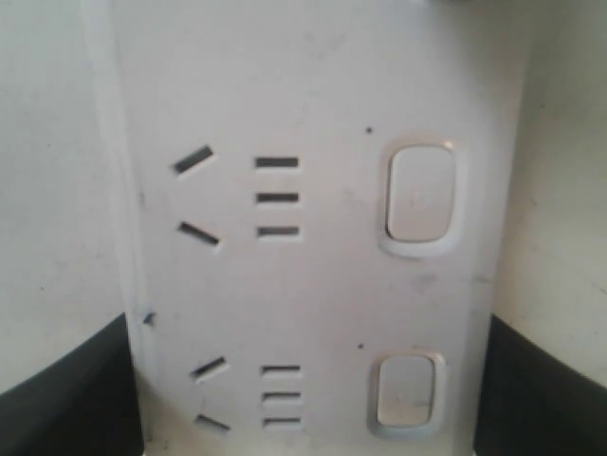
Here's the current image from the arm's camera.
Suppose the switches at [422, 199] leans over sideways onto the power strip at [323, 275]. Which side of the switches at [422, 199] should be propped, right or left, camera's view? left
Which direction, right or left, would the power strip at [323, 275] need to go to end up on the other side of the switches at [422, 199] as seen by the camera? right
